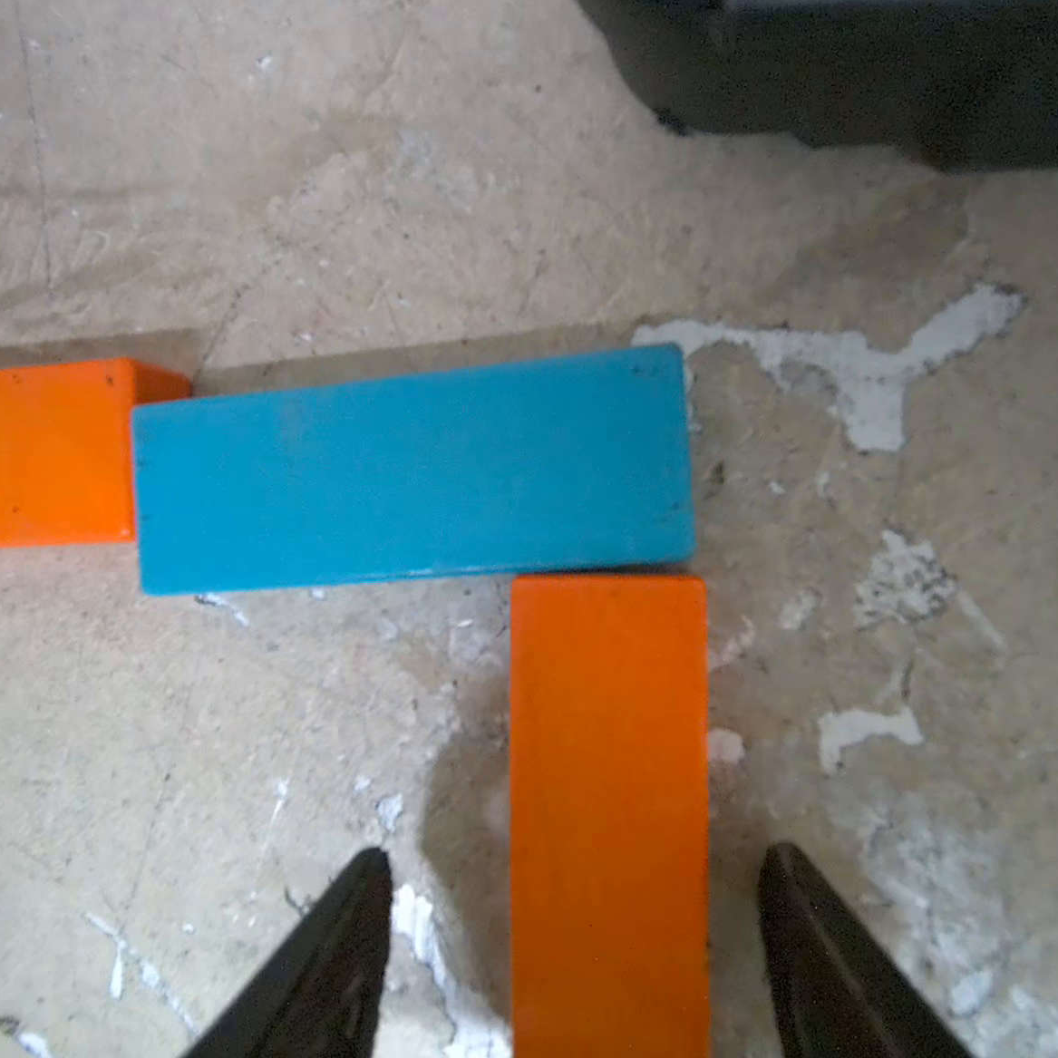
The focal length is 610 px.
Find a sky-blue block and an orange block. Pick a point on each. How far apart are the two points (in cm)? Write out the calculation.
Sky-blue block: pixel (526, 465), depth ≈ 9.0 cm
Orange block: pixel (610, 798), depth ≈ 8.8 cm
Difference in the image plane ≈ 4.6 cm
Depth difference = 9.0 − 8.8 = 0.2 cm
Total distance = √(difference in the image plane² + depth difference²) = √(4.6² + 0.2²) = 4.6 cm
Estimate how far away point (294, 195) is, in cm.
11.4
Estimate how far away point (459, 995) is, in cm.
10.6
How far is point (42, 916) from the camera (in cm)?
11.9
